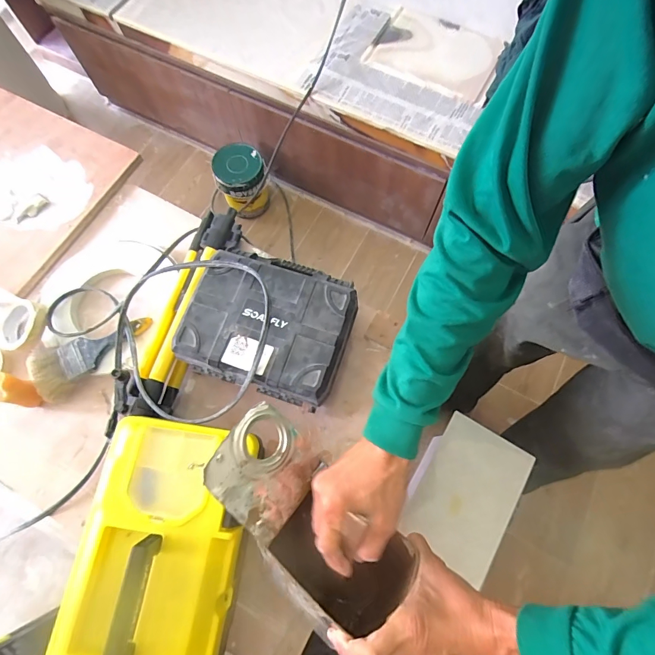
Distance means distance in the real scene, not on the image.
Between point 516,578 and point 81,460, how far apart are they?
119.1 centimetres

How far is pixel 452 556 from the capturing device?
78.6 centimetres

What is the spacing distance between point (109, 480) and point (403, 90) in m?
1.124

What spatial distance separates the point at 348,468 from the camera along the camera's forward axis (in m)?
0.350

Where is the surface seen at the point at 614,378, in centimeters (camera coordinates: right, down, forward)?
(46.7, 8.4, 61.3)

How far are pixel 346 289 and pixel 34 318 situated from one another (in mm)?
572

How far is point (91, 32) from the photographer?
3.912 feet

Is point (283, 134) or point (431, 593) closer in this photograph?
point (431, 593)

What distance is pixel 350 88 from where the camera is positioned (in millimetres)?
1040

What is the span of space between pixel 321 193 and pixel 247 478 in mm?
1282

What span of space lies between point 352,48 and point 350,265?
2.055 ft

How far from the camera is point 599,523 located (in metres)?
1.137

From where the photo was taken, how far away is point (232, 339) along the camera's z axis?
59.3 cm

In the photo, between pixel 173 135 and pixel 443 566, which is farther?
pixel 173 135

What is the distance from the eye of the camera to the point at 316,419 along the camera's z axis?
26.91 inches

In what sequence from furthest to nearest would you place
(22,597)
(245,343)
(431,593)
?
(22,597) > (245,343) > (431,593)

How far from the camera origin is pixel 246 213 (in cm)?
138.9

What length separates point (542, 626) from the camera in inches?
12.22

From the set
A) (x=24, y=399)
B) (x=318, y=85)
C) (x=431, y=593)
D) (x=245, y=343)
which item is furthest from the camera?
(x=318, y=85)

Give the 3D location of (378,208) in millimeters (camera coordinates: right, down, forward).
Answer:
(172, -399, 1259)

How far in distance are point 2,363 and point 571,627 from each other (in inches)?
36.08

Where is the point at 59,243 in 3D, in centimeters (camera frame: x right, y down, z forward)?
(-56.5, -17.7, 79.4)

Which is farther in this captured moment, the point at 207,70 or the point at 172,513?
the point at 207,70
